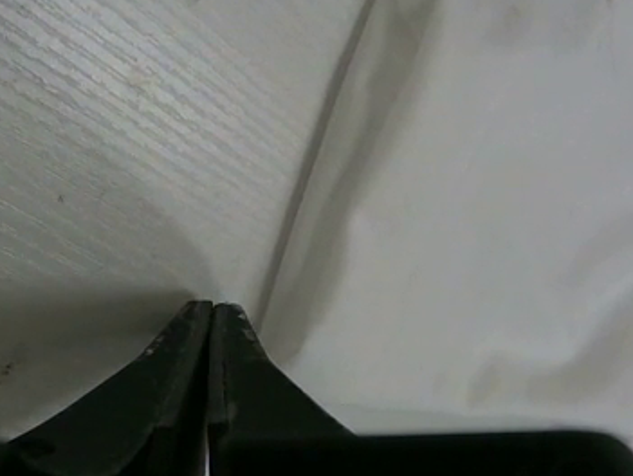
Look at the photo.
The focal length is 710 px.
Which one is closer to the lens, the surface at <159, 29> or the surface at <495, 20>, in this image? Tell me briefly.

The surface at <159, 29> is closer.

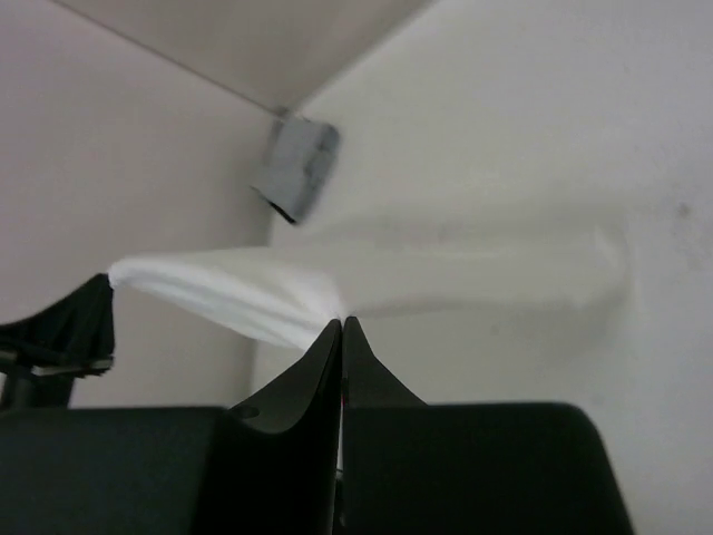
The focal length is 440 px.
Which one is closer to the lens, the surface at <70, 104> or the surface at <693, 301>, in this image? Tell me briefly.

The surface at <693, 301> is closer.

